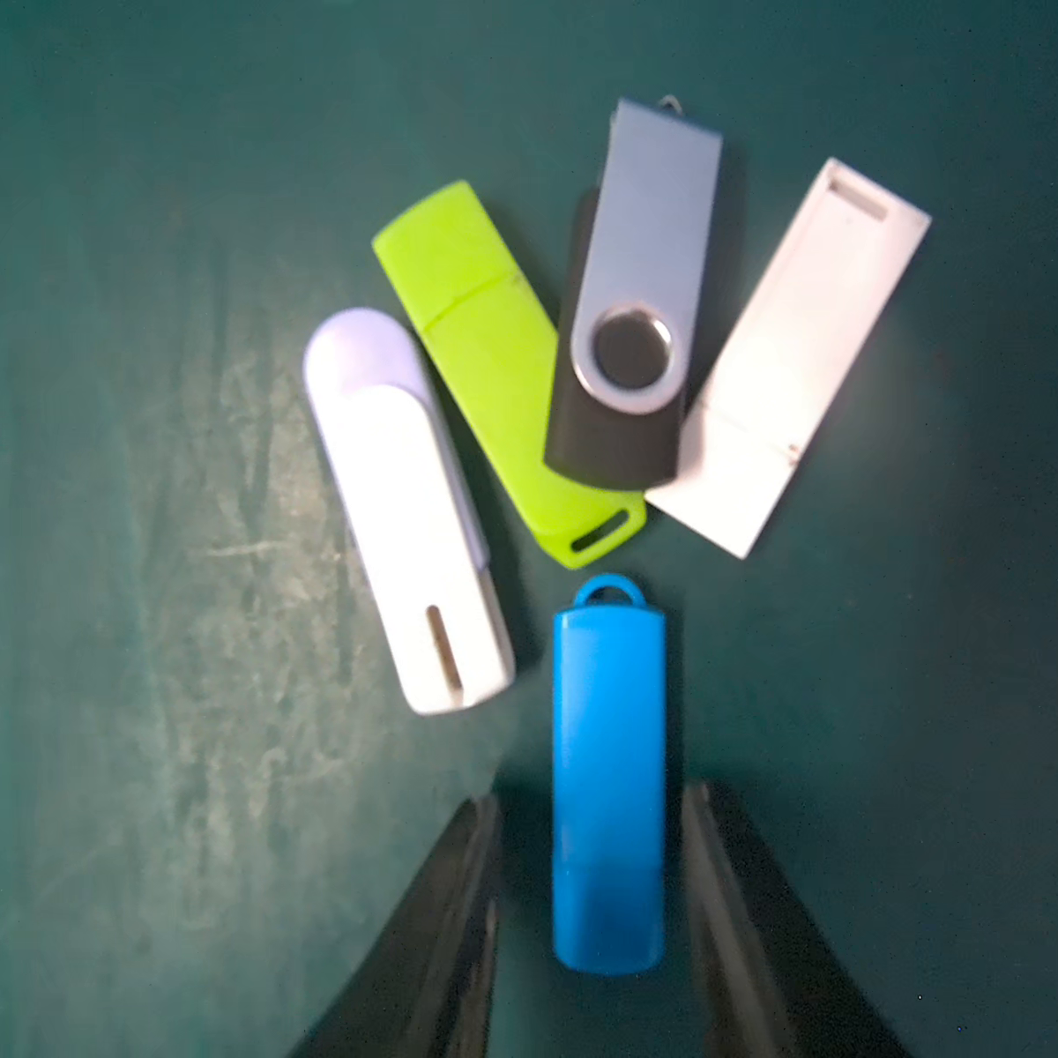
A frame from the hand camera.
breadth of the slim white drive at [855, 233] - 0.7 in
